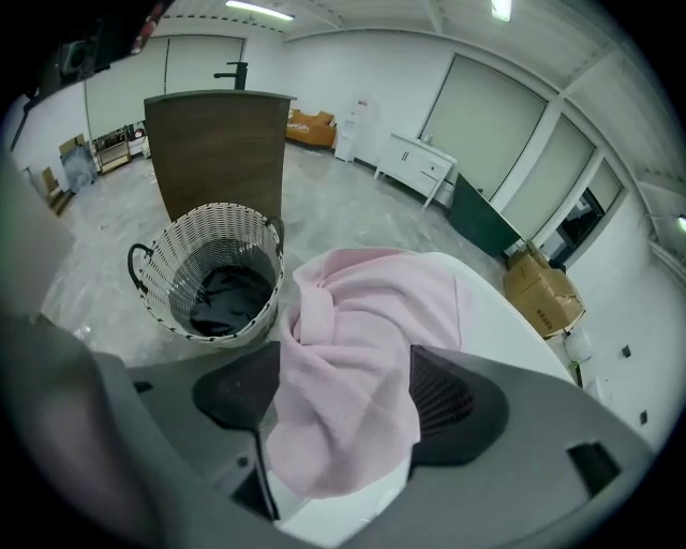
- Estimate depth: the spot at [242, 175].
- ~0.48 meters
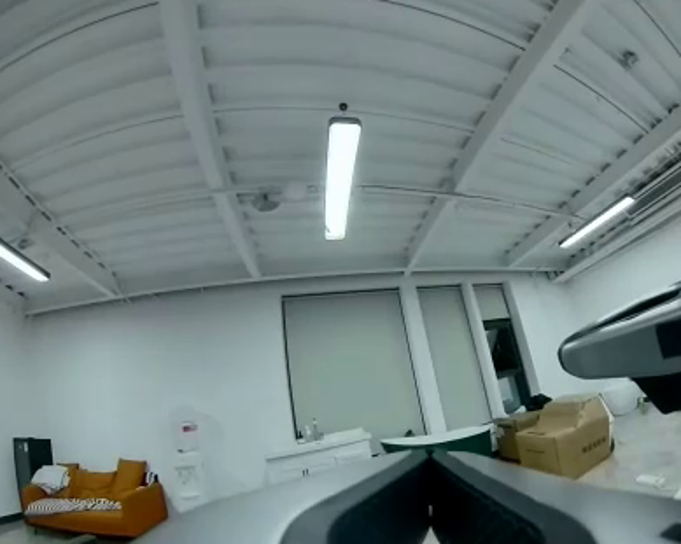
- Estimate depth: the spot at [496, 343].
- ~3.45 meters
